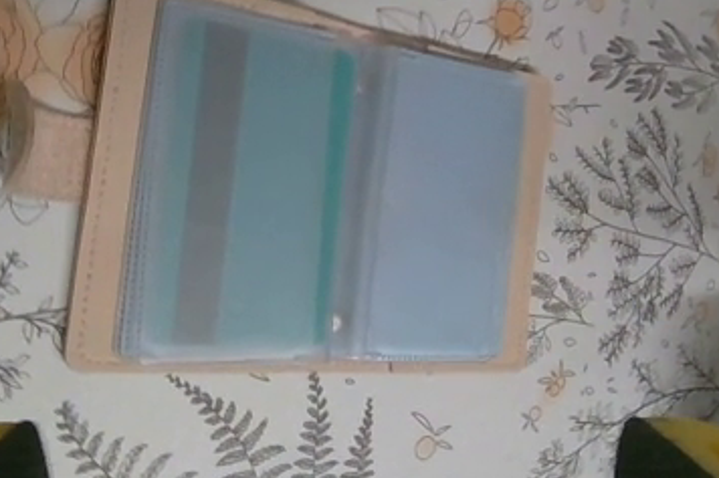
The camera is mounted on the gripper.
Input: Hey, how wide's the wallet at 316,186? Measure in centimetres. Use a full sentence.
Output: From the image, the width of the wallet at 316,186 is estimated at 10.4 centimetres.
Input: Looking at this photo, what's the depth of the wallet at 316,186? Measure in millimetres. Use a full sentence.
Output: The range from the camera to the wallet at 316,186 is 228 millimetres.
